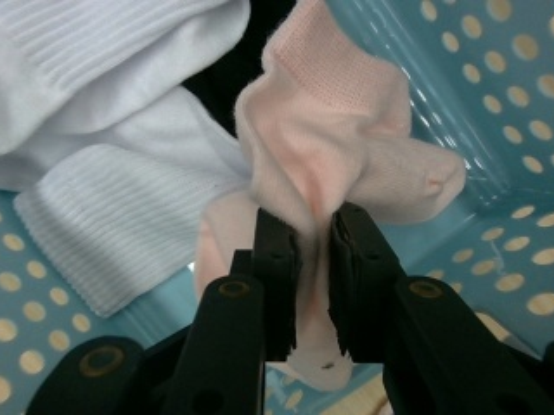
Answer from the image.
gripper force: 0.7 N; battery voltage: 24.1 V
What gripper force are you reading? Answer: My gripper force reads 0.7 N.
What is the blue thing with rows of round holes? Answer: It is a plastic basket.
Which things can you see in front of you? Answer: Socks, a basket and gripper fingers
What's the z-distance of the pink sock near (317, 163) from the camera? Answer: 10.6 centimeters.
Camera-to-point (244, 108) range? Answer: 10.1 centimeters.
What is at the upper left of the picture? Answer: White socks
